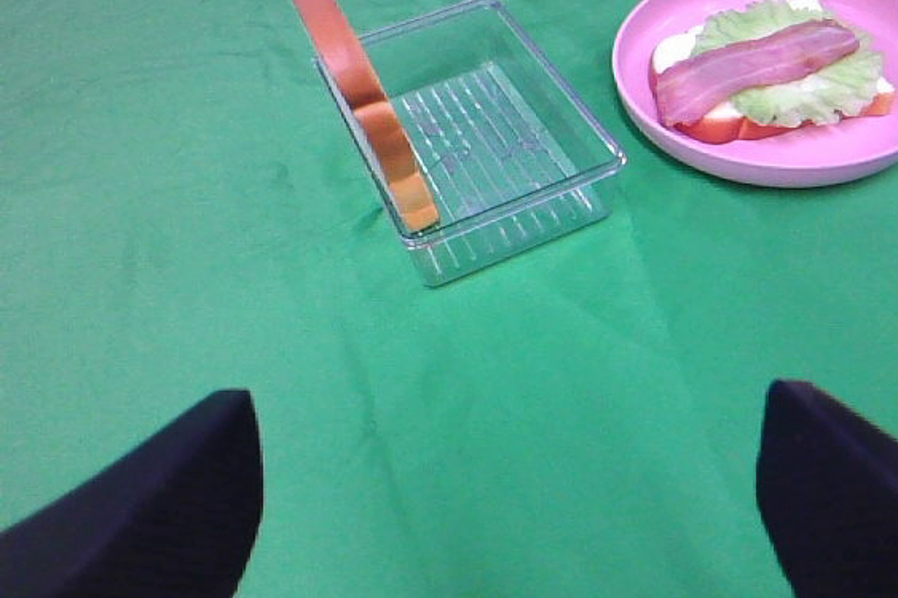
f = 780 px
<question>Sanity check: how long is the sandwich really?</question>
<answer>About 0.14 m, I think.</answer>
